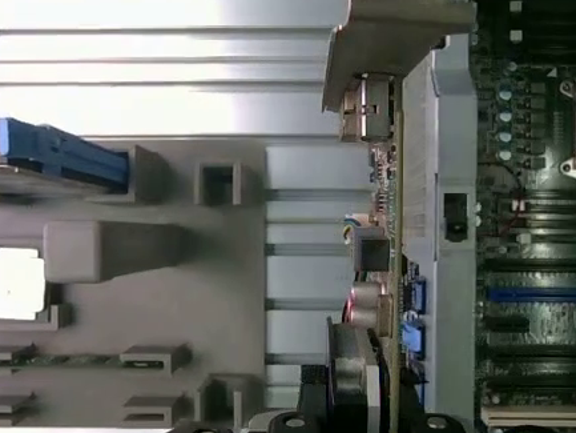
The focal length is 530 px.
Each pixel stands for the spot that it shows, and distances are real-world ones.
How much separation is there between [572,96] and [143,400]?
14.35 inches

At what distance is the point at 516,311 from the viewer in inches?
13.63

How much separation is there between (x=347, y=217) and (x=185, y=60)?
167mm

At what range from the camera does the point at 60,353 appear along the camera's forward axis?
388 mm

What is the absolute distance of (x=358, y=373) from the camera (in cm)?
12.6

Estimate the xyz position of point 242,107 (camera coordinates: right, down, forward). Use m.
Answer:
(-0.032, -0.080, 0.390)

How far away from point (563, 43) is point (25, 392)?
0.452 meters

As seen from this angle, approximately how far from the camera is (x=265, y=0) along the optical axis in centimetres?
39.2

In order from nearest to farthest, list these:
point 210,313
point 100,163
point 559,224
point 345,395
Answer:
point 345,395 < point 100,163 < point 559,224 < point 210,313

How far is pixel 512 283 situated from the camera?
0.346 metres

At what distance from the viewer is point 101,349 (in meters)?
0.387

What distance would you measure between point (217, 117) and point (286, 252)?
0.364 feet

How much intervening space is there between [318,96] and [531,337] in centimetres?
22.7

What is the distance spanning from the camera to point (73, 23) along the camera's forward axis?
1.330 ft

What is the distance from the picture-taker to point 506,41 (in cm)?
34.6

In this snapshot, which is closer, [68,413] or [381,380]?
[381,380]

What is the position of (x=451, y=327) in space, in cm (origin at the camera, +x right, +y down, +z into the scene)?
(6.6, 4.4, 20.5)

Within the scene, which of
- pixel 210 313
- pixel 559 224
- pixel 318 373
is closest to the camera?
pixel 318 373

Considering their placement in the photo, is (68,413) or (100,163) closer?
(100,163)

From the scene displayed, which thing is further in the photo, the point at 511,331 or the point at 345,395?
the point at 511,331

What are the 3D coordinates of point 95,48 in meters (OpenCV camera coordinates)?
(-0.143, -0.125, 0.403)

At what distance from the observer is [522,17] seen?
1.134 ft

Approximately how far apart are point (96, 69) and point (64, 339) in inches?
7.81
